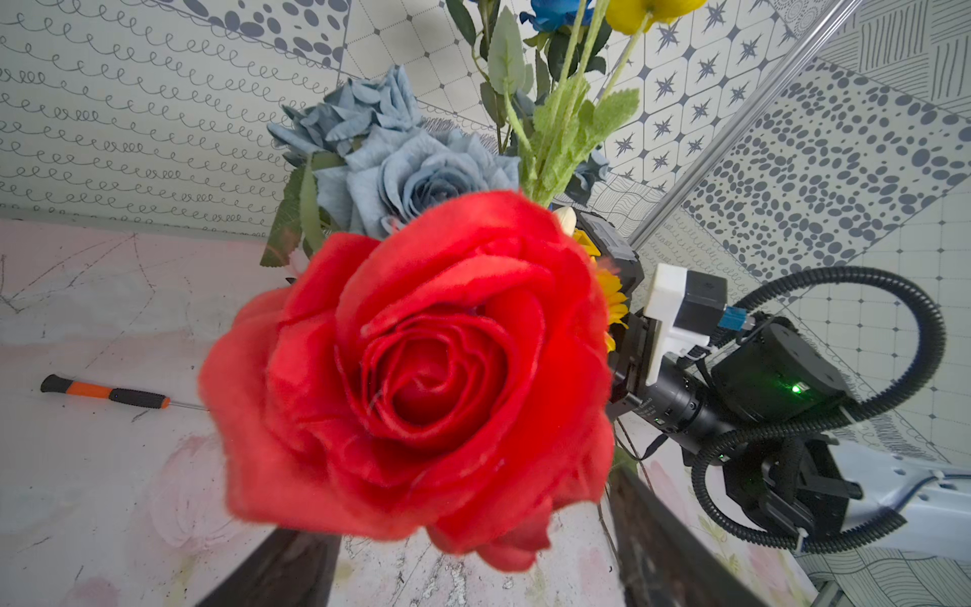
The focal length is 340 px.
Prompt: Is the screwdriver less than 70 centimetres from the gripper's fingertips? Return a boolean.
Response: True

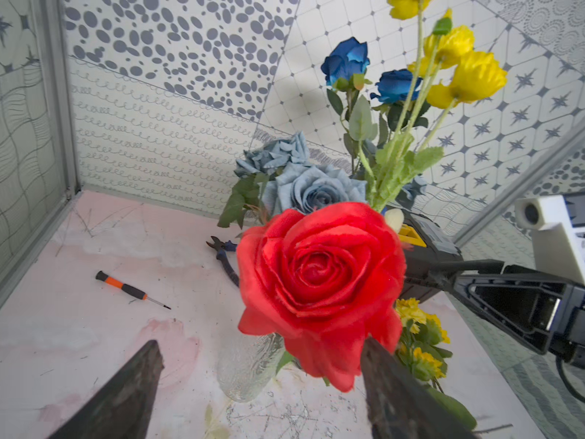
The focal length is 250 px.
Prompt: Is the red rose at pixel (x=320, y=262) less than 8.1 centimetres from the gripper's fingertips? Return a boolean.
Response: True

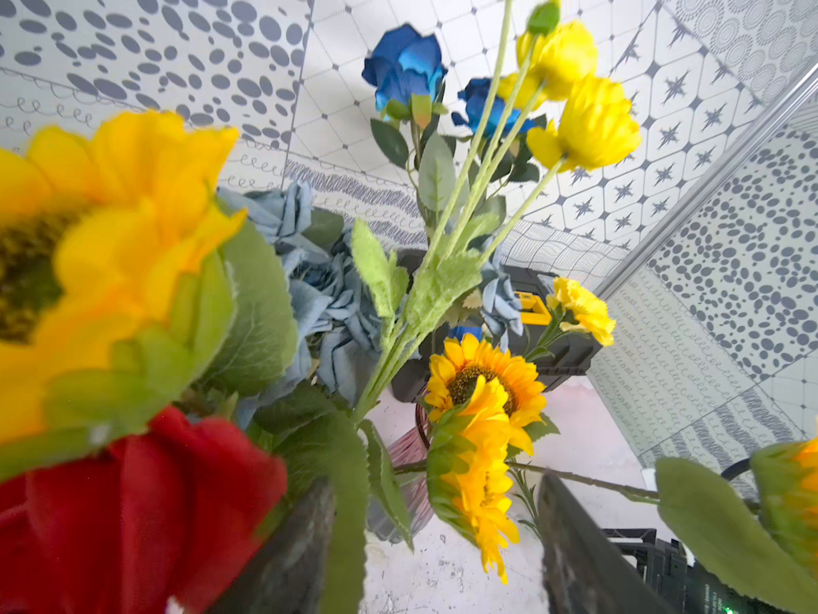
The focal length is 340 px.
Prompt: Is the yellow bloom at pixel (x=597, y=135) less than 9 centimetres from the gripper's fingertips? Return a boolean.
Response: False

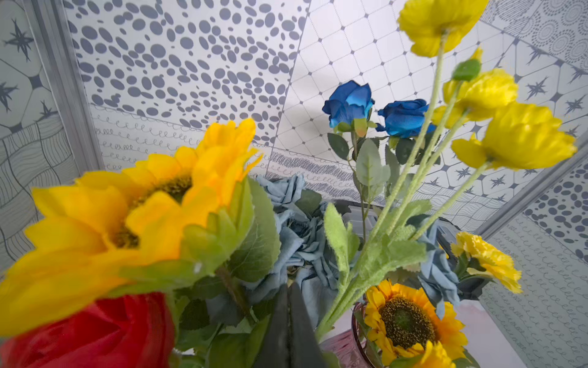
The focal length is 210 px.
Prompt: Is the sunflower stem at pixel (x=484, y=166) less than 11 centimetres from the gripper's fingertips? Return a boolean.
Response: False

